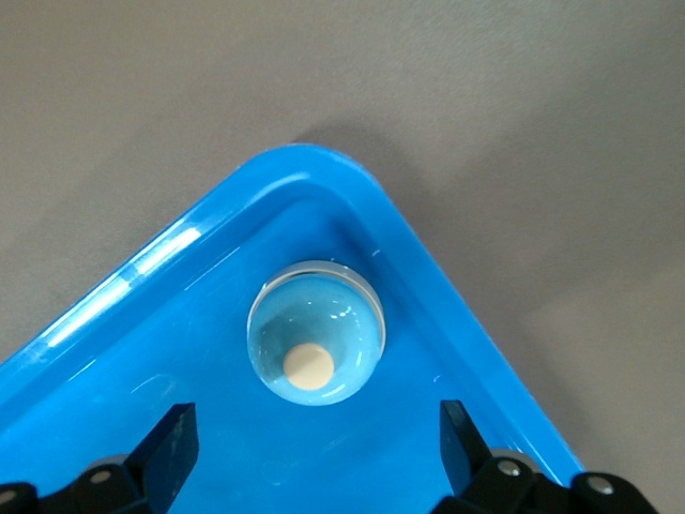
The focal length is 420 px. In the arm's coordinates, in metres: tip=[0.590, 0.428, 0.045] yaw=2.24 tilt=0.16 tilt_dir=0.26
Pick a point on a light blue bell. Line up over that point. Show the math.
Light blue bell: at (317, 346)
Spot straight below the gripper: (320, 396)
Gap right in the image ≈ 0.000 m
Gap up in the image ≈ 0.026 m
Image right, in the arm's axes = (cos(yaw), sin(yaw)) = (cos(2.24), sin(2.24)) = (-0.620, 0.784)
Image up, in the arm's axes = (-sin(yaw), cos(yaw)) = (-0.784, -0.620)
Move = gap right × image right + gap up × image up = 0.000 × (-0.620, 0.784) + 0.026 × (-0.784, -0.620) = (-0.020, -0.016) m
Goal = tip + move = (0.590, 0.428) + (-0.020, -0.016) = (0.570, 0.412) m
Distance to move = √((-0.020)² + (-0.016)²) = 0.026 m
Lined up before the move (within 0.02 m)? 0.026 ≥ 0.02, so no
